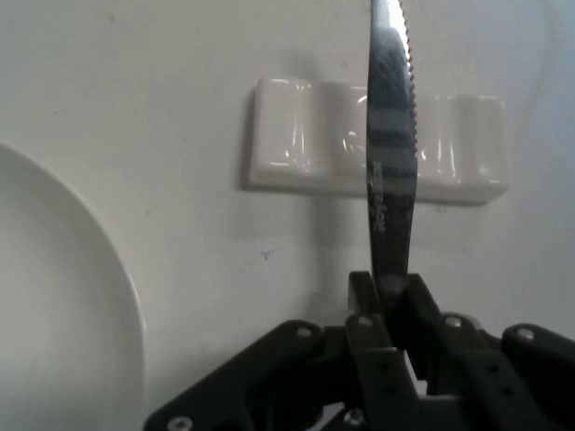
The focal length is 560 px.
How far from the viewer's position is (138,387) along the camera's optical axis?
195 mm

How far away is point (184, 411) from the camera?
105 mm

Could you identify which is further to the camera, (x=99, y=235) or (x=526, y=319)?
(x=526, y=319)

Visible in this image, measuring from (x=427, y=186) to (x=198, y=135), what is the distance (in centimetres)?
9.6

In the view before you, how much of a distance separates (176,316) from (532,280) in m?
0.147

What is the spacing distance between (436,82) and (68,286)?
0.173 metres

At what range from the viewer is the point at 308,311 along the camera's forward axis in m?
0.227

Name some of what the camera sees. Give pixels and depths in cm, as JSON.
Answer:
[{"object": "serrated knife", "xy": [391, 168], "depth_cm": 16.6}, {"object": "white plate", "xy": [55, 307], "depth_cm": 20.9}]

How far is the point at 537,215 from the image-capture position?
0.799 ft

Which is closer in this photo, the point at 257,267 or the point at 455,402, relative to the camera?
the point at 455,402

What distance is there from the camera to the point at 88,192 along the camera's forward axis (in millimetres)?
222

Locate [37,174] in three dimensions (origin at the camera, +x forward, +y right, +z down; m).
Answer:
(0.206, -0.091, -0.015)

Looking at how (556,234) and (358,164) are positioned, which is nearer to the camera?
(358,164)

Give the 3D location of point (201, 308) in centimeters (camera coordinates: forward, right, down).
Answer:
(22.2, -3.4, 3.7)

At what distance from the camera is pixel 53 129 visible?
0.226 metres

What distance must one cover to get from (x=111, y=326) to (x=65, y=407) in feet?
0.110

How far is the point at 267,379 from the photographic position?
11.9 centimetres

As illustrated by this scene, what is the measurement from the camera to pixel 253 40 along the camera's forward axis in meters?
0.241
